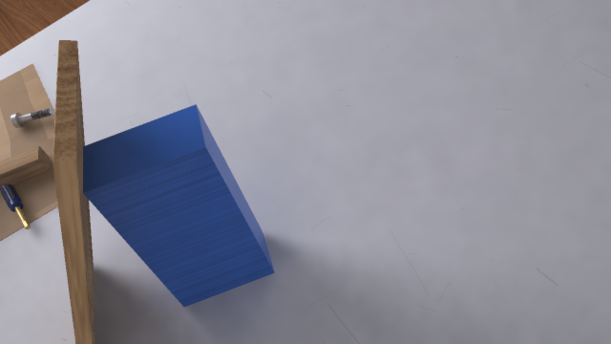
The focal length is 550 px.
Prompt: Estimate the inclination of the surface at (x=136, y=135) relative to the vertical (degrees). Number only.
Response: 90

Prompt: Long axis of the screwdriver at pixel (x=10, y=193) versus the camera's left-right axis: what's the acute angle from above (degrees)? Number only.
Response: 51

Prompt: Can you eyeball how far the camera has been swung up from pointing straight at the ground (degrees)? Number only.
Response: 42

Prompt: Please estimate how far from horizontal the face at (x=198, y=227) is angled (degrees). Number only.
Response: 90

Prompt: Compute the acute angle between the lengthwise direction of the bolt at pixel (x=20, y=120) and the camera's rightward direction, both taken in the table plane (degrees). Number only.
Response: 7

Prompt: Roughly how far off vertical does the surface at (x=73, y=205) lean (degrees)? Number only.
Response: 0

